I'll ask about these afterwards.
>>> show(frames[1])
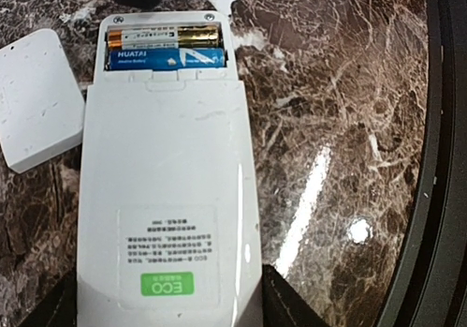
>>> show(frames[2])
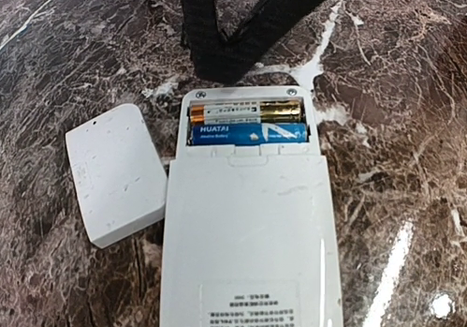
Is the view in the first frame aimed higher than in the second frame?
no
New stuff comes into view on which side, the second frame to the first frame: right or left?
right
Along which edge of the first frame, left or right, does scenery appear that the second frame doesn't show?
right
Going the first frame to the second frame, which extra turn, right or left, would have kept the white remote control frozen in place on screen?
right
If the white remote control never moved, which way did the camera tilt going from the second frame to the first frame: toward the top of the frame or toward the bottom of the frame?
toward the bottom of the frame
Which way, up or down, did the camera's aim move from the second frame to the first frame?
down
